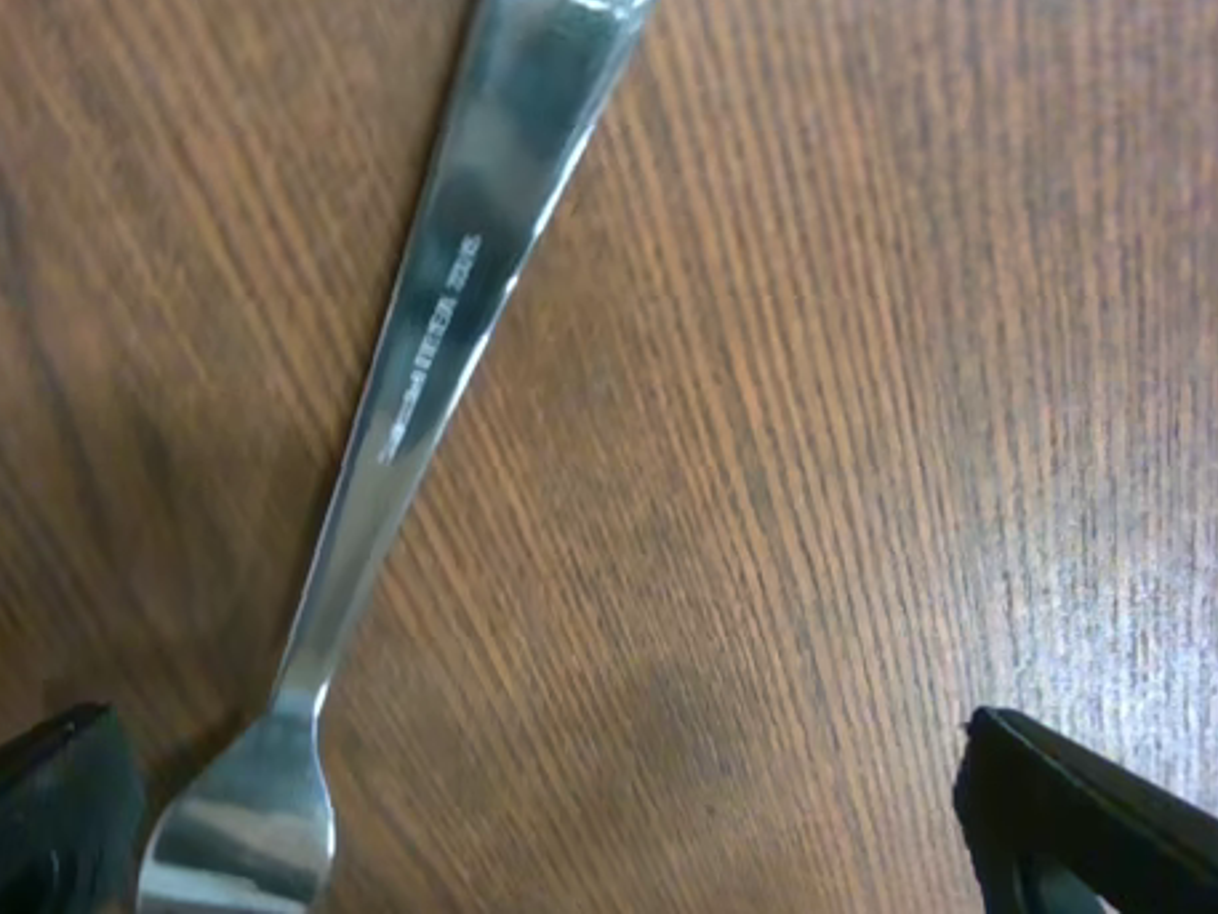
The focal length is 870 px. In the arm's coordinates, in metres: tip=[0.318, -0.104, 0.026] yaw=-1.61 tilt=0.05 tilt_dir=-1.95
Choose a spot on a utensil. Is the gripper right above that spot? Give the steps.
Utensil: pixel (243, 835)
Spot straight below the gripper: (524, 564)
Gap right in the picture ≈ -0.043 m
Gap up in the picture ≈ -0.039 m
Picture right, in the arm's axes = (cos(yaw), sin(yaw)) = (cos(-1.61), sin(-1.61)) = (-0.039, -0.999)
Picture up, in the arm's axes = (-sin(yaw), cos(yaw)) = (0.999, -0.039)
Move = gap right * picture right + gap up * picture up = -0.043 * (-0.039, -0.999) + (-0.039) * (0.999, -0.039) = (-0.037, 0.044) m
New position = tip + move = (0.318, -0.104) + (-0.037, 0.044) = (0.281, -0.060) m
Length of the move = sqrt((-0.037)^2 + 0.044^2) = 0.057 m
Lined up (within 0.02 m)? 0.057 >= 0.02, so no
